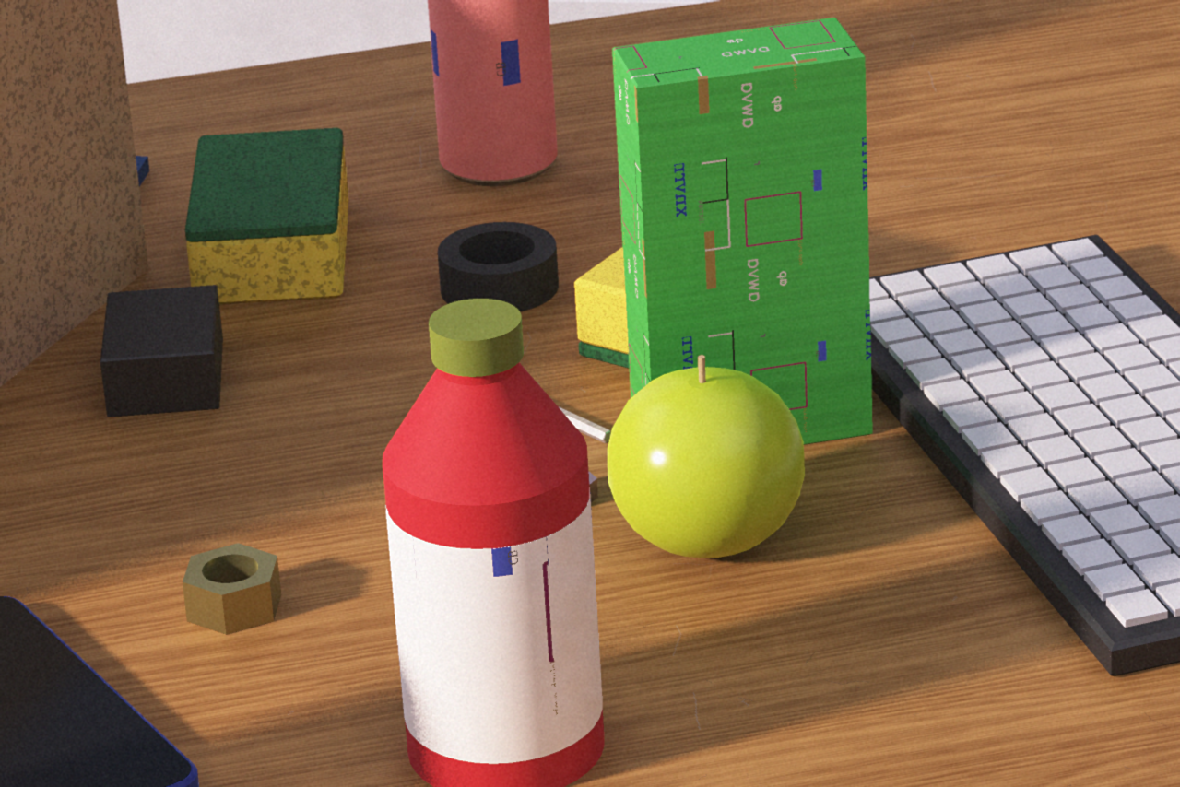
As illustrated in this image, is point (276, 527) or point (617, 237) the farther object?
point (617, 237)

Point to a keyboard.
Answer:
(1052, 425)

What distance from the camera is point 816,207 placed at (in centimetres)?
146.4

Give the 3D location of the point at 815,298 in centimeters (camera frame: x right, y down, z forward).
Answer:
(8.6, -3.6, 148.1)

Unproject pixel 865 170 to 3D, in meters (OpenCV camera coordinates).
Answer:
(0.103, -0.083, 1.461)

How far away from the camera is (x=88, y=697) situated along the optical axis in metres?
1.360

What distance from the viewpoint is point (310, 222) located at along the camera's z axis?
1627 millimetres

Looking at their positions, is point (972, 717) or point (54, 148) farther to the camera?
point (54, 148)

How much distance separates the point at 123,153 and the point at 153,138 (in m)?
0.156

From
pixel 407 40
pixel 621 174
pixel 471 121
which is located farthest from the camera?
pixel 407 40

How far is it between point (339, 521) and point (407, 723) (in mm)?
173

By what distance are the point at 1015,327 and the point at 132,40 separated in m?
1.487

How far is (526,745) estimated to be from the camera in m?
1.296

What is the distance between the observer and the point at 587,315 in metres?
1.574

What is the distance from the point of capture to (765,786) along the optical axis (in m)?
1.304

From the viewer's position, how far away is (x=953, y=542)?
144.0cm

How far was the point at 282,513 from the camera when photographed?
1484 millimetres

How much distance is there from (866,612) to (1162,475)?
0.435 ft
